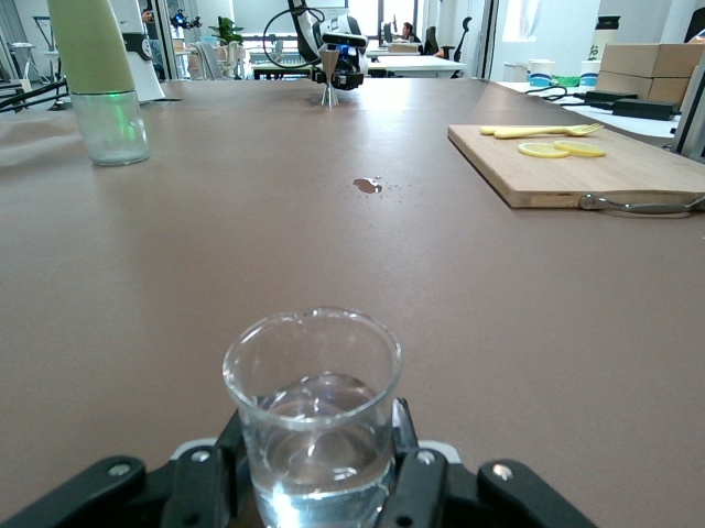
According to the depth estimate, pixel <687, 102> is 51.9 centimeters from the camera.
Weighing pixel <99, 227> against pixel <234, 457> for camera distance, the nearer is pixel <234, 457>.
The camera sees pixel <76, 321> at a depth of 23.0 centimeters.
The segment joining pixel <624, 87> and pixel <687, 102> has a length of 61.1 centimeters.
